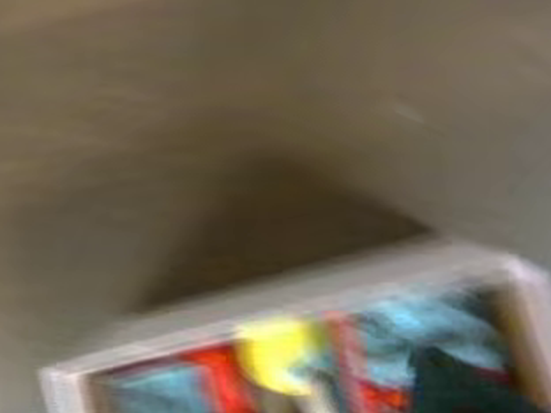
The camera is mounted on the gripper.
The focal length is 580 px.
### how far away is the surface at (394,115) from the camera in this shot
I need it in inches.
12.5 inches.

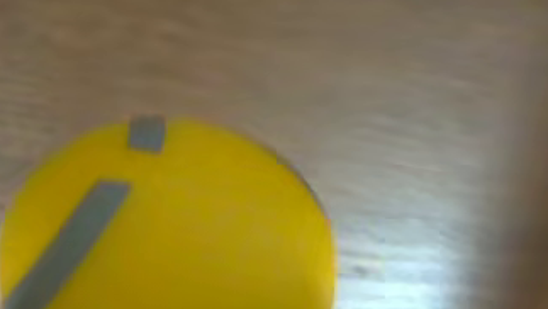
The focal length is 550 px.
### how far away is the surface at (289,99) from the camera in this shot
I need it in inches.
7.7 inches.

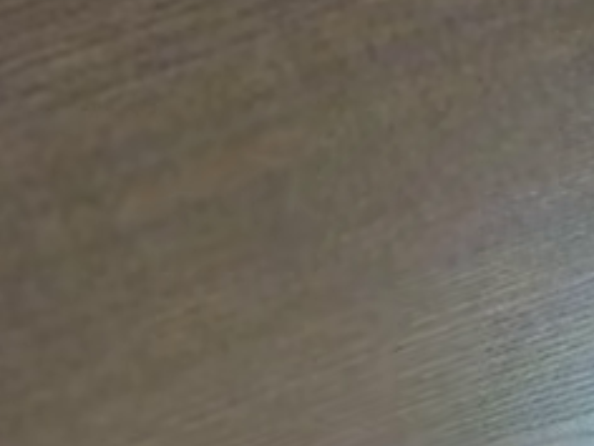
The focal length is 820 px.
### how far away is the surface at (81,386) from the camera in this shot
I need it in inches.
10.5 inches.

